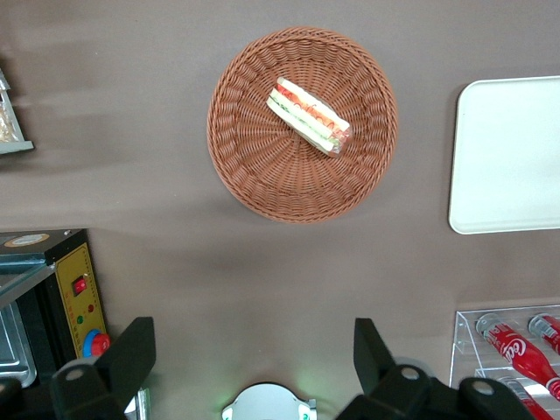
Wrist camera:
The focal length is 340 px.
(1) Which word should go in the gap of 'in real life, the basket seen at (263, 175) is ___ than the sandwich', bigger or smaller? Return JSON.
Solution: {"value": "bigger"}
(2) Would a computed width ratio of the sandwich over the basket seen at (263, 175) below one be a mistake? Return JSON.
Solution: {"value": "no"}
